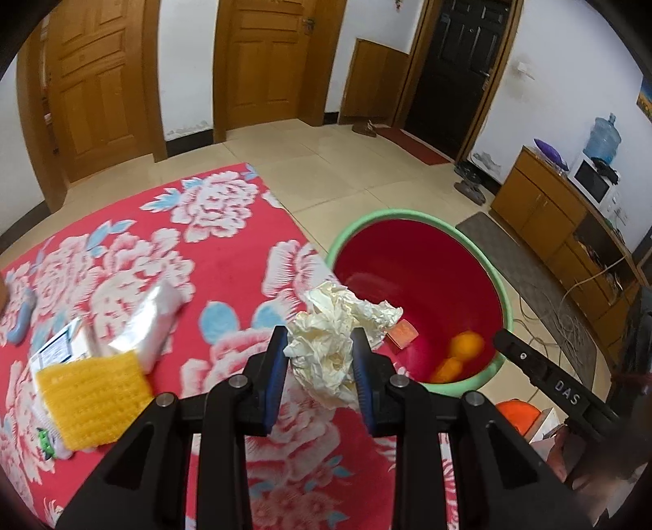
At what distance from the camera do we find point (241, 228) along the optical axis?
25.4 centimetres

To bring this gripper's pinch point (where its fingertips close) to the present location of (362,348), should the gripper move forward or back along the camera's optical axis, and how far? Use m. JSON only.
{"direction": "back", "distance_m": 0.035}

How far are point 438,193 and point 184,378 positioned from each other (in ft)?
5.770

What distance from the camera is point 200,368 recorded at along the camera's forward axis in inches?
6.23

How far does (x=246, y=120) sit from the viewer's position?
1.744m

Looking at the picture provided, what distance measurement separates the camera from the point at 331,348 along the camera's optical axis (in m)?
0.107

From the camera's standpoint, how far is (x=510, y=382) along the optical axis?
2.412 feet

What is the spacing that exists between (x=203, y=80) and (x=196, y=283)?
1648 millimetres

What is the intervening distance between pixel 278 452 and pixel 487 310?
303 mm

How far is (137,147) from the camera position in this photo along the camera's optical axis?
127.4cm

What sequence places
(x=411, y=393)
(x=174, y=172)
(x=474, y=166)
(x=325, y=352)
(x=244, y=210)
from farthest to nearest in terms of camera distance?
(x=474, y=166), (x=174, y=172), (x=244, y=210), (x=325, y=352), (x=411, y=393)

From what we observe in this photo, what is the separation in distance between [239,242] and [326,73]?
2067mm

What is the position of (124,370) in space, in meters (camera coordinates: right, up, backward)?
(-0.122, -0.062, -0.109)

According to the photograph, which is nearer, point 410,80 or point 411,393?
point 411,393

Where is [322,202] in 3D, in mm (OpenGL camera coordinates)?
(-4, 342, -1229)

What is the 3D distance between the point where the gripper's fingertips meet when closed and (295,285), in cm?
9.5

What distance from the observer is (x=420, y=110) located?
2127mm

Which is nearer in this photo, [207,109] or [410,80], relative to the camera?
[207,109]

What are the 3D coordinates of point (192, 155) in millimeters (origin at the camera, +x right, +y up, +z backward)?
(-884, 777, -1399)

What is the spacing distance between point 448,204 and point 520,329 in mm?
918

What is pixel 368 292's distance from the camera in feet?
1.436

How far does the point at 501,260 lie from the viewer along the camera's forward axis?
1.185 meters

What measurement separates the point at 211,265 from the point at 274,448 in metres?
0.165

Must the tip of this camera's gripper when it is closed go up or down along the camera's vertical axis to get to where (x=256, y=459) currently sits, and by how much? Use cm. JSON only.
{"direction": "down", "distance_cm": 8.9}

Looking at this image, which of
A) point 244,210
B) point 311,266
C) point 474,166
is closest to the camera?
point 311,266

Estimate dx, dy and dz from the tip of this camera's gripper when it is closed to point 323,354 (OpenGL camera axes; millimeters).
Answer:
(1, -2, 25)
